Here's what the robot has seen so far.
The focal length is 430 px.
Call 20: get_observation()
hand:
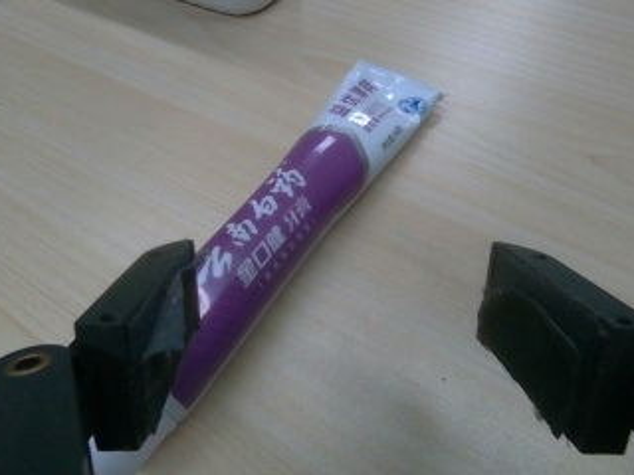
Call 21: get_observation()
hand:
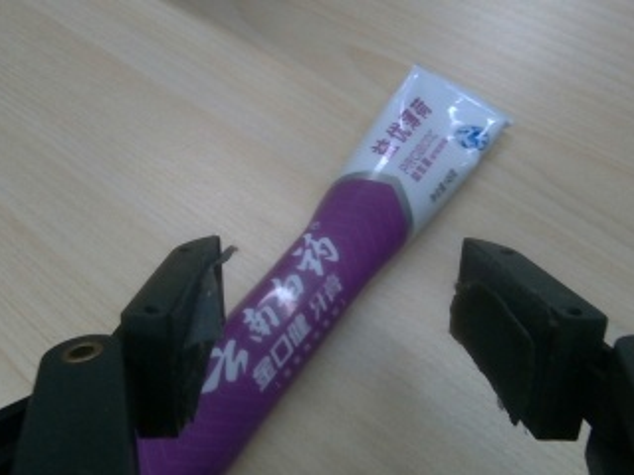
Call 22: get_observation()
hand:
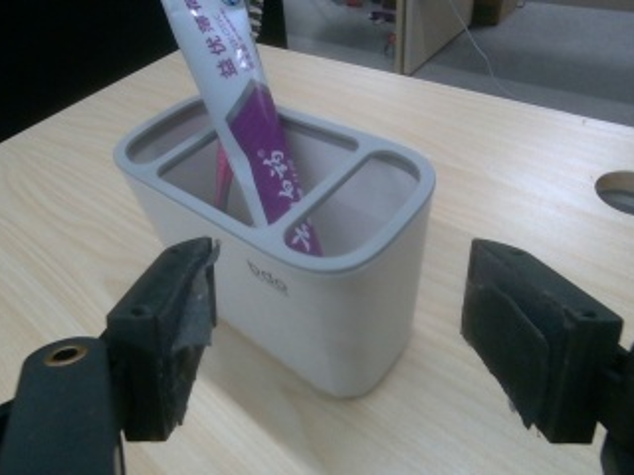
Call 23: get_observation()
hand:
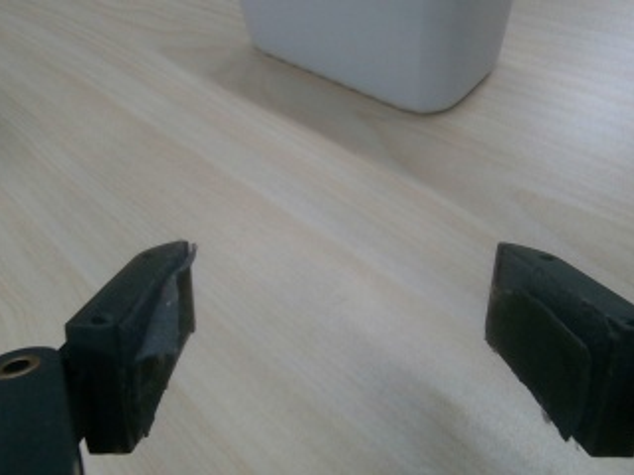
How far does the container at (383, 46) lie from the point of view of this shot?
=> Depth: 19.7 centimeters.
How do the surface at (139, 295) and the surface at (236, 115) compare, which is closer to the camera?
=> The surface at (139, 295), by the look of it.
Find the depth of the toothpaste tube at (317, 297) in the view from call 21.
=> That's 12.1 centimeters.
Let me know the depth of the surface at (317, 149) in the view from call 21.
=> It's 17.5 centimeters away.
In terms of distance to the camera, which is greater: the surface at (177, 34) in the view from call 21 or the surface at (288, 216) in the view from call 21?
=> The surface at (177, 34) in the view from call 21 is more distant.
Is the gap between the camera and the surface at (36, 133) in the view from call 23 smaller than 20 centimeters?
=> no
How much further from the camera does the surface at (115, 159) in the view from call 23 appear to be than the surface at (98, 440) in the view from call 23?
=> By about 16.2 centimeters.
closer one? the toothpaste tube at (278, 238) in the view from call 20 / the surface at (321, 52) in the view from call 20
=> That's the toothpaste tube at (278, 238) in the view from call 20.
